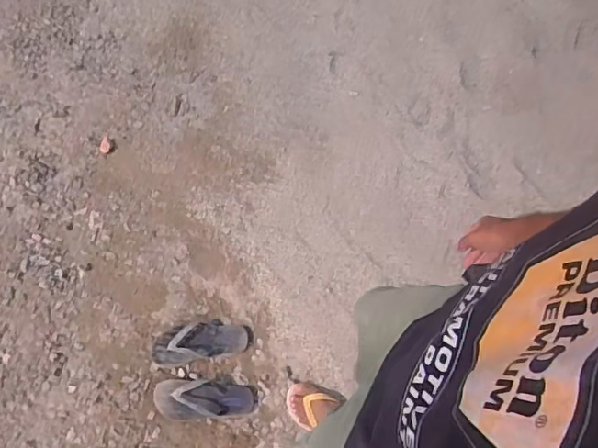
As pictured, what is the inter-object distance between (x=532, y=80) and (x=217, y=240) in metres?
1.247

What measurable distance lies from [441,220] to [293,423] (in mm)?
758

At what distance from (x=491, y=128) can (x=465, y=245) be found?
42.21 inches

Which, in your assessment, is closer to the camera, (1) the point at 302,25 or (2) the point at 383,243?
(2) the point at 383,243

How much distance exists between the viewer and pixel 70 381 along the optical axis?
1.444 metres

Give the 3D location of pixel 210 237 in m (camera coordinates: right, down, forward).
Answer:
(-0.271, 0.041, 1.604)

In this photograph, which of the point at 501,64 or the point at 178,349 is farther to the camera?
the point at 501,64

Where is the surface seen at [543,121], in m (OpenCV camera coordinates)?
(0.840, -0.352, 1.795)

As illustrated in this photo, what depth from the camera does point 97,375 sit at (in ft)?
4.757

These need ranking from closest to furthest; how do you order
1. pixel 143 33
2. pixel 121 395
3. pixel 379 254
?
pixel 121 395 → pixel 379 254 → pixel 143 33

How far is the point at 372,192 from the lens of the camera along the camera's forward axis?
1677 millimetres

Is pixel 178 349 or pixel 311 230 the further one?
pixel 311 230

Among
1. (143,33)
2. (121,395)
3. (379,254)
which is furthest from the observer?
(143,33)

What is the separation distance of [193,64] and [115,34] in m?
0.305

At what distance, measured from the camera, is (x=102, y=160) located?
1.684m

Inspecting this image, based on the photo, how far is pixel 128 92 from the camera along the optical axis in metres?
1.780

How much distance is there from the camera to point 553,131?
1784mm

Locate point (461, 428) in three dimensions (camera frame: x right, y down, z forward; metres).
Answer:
(0.090, 0.113, 0.288)

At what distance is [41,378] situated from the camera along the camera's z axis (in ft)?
4.729

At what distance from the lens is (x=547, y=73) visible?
186.5cm

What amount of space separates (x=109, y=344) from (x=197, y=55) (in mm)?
1014

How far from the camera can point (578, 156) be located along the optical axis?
68.17 inches

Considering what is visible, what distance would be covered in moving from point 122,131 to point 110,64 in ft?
0.883
